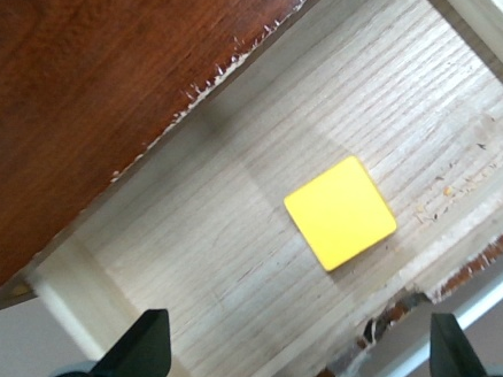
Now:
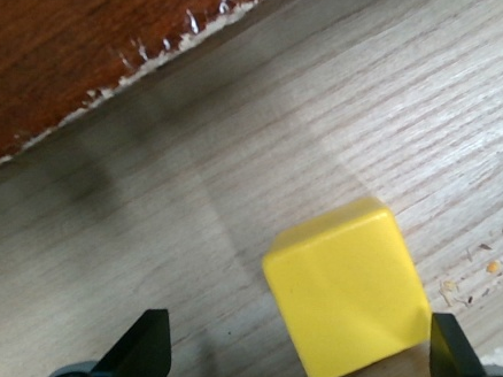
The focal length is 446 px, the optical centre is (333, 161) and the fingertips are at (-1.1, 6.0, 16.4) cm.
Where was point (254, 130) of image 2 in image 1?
[271, 127]
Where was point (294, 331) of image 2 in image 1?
[309, 240]
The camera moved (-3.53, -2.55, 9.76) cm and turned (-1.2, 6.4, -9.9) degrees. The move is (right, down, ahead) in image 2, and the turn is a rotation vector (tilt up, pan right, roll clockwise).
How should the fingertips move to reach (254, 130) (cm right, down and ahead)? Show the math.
Same point in image 1: (271, 127)
Lens distortion: small
Corrected for the turn = (271, 127) rotated by (1.2, -6.4, 9.9) degrees = (227, 102)
Disparity in y = 102 − 130 = -28 px
Pixels from centre = 102 − 161 = -59 px
Depth = (focal length × move down − pixels from centre × move ahead) / disparity = (446 × (-2.55) − (-59) × 9.76) / (-28) = (-1137.3 − (-575.84)) / (-28) = -561.46 / (-28) = 20.1 cm
Right of the camera = (x − centre x) × depth / focal length = (254 − 333) × 20.1 / 446 = -3.6 cm
Down from the camera = (y − centre y) × depth / focal length = (130 − 161) × 20.1 / 446 = -1.4 cm
Offset = (right, down, depth) − fingertips = (-3.6, -1.4, 20.1) − (-1.1, 6.0, 16.4) = (-2.5, -7.4, 3.7) cm
Between the fingers? no
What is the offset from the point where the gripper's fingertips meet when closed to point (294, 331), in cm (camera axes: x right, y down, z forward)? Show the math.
Same point in image 1: (309, 240)
Lens distortion: small
Corrected for the turn = (309, 240) rotated by (1.2, -6.4, 9.9) degrees = (246, 222)
Disparity in y = 222 − 331 = -109 px
Pixels from centre = 222 − 161 = 61 px
Depth = (focal length × move down − pixels from centre × move ahead) / disparity = (446 × (-2.55) − 61 × 9.76) / (-109) = (-1137.3 − 595.36) / (-109) = -1732.66 / (-109) = 15.9 cm
Right of the camera = (x − centre x) × depth / focal length = (294 − 333) × 15.9 / 446 = -1.4 cm
Down from the camera = (y − centre y) × depth / focal length = (331 − 161) × 15.9 / 446 = 6.1 cm
Offset = (right, down, depth) − fingertips = (-1.4, 6.1, 15.9) − (-1.1, 6.0, 16.4) = (-0.3, 0.1, -0.5) cm
Between the fingers? yes
